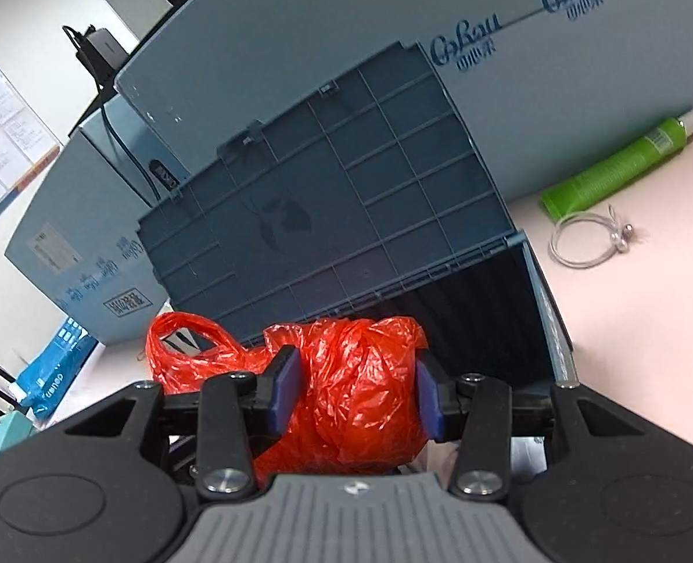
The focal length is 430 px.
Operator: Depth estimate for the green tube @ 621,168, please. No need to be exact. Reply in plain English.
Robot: Maybe 11 inches.
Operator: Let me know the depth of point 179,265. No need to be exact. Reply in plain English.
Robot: 10 inches from the camera.
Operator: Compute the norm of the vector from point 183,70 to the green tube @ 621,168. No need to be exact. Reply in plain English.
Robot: It's about 14 inches.
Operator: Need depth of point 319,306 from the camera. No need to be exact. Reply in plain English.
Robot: About 9 inches from the camera.
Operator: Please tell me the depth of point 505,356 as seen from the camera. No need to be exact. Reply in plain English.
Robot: About 9 inches from the camera.
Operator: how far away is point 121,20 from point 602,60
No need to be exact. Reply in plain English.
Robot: My estimate is 141 inches.
